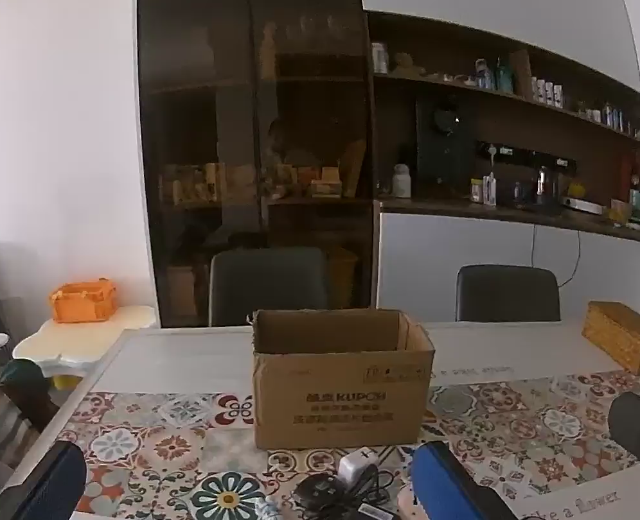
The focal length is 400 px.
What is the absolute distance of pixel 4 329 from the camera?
4.982 feet

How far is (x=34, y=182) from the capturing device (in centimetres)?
159.0

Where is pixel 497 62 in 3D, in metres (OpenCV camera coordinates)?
(0.903, -0.997, 1.639)

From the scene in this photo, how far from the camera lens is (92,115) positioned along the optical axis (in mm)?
1575

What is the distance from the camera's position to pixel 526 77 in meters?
1.50

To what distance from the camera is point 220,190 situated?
4.727ft

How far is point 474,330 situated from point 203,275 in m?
1.03

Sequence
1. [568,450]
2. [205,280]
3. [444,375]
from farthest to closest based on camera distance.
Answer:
[205,280] > [444,375] > [568,450]

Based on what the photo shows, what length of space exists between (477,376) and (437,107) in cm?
132.4

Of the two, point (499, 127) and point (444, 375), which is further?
point (499, 127)

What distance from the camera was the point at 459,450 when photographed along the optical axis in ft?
1.63

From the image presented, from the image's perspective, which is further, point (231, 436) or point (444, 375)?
point (444, 375)

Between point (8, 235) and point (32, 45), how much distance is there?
1.06 m

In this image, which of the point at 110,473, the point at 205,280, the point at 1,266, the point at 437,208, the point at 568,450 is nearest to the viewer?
the point at 110,473

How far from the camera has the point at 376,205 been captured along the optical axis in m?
1.40

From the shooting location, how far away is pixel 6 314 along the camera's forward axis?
5.531 ft

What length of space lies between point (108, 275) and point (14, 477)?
1523 mm

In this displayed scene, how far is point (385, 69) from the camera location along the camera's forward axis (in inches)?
59.51

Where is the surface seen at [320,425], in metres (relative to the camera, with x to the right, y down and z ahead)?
(0.005, 0.215, 0.484)

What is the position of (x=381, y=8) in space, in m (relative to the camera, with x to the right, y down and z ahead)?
(0.275, -0.973, 1.283)

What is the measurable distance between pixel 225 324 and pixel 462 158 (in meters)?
1.28

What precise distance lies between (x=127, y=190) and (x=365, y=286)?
3.777 feet

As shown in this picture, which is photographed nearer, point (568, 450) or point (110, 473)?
point (110, 473)
